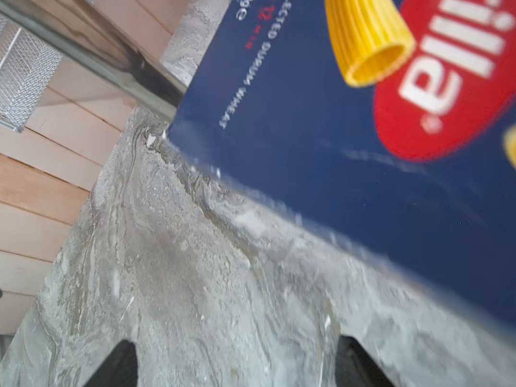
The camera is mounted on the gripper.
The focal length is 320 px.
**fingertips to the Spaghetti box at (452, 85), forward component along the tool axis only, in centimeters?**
1.2cm

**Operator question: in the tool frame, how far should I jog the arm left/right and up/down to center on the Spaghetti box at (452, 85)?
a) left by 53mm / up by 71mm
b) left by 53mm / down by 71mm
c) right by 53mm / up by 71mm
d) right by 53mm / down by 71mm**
c) right by 53mm / up by 71mm

